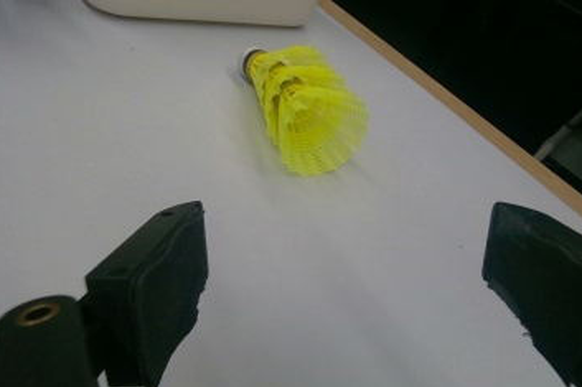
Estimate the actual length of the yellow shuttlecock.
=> 9.6 cm.
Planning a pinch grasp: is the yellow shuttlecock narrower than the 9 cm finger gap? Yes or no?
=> Yes.
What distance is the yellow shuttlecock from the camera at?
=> 26.1 cm.
